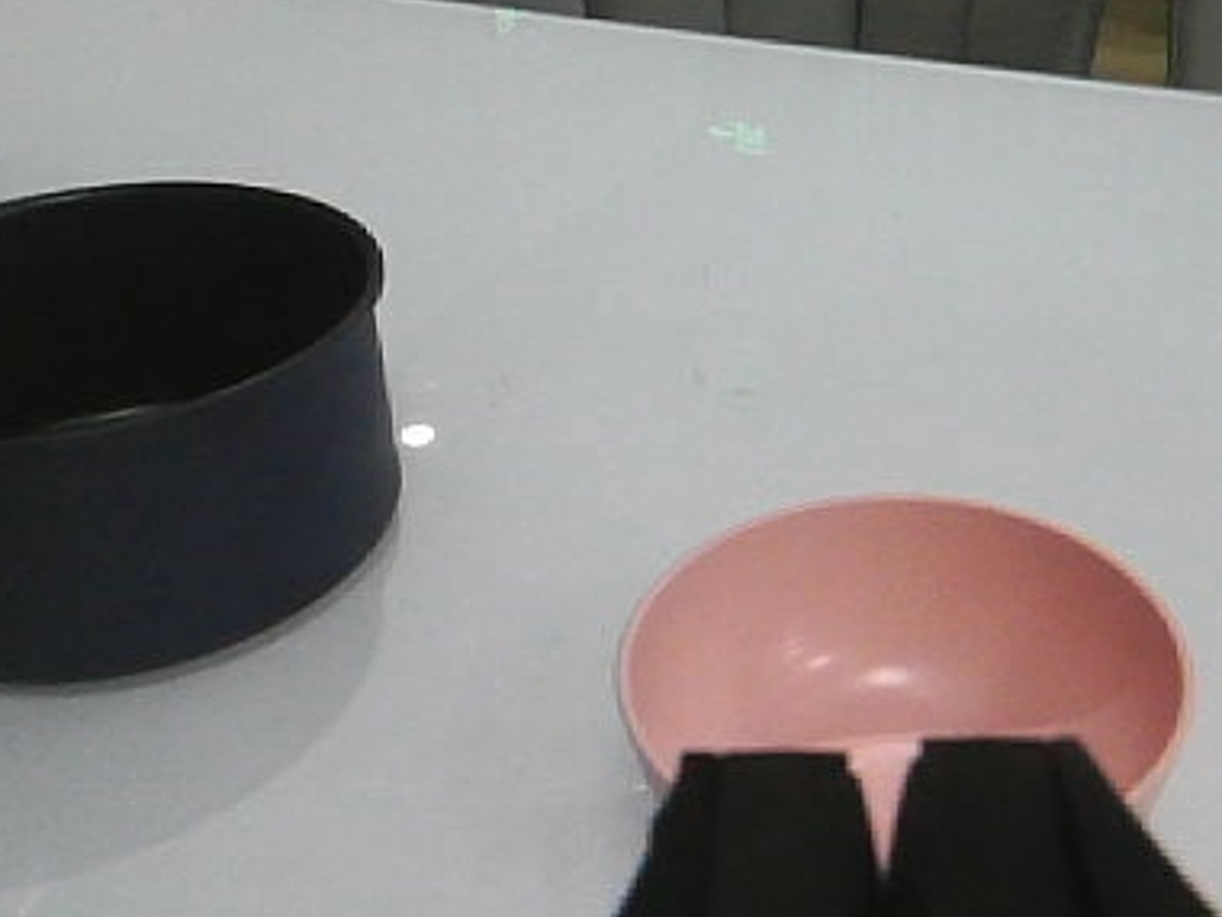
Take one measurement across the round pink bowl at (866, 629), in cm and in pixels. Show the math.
Physical span ≈ 13.7 cm
Edge pixels: (624, 717), (1172, 621)
Span in the image = √((1172 − 624)² + (717 − 621)²) = 556 px
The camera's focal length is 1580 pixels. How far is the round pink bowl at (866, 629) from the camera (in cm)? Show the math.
Depth = focal length × physical span / span in the image = 1580 × 13.7 / 556 = 38.9 cm
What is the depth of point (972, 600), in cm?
42.1
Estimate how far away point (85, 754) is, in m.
0.42
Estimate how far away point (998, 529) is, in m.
0.42
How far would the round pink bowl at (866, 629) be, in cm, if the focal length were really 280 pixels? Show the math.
Depth = focal length × physical span / span in the image = 280 × 13.7 / 556 = 6.9 cm
